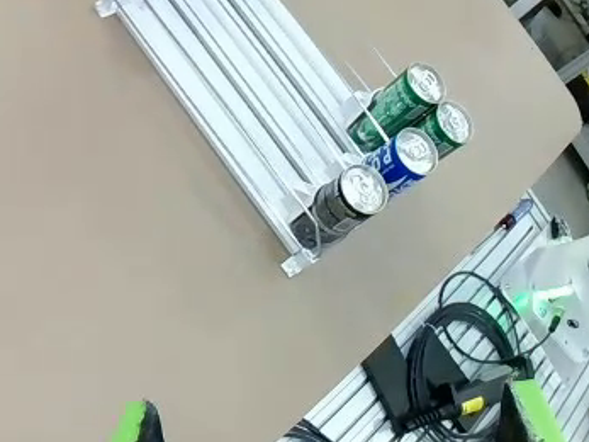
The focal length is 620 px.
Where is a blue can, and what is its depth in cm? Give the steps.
Location: (408, 158)
Edges: (390, 140), (418, 178)
Apparent size = sqrt((418 - 390)^2 + (178 - 140)^2) = 47 px
Real size: about 4.6 cm
Depth = focal length * real size / apparent size = 620 * 4.6 / 47 = 60.7 cm
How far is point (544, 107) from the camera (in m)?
0.975
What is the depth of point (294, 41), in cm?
76.1
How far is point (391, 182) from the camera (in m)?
0.622
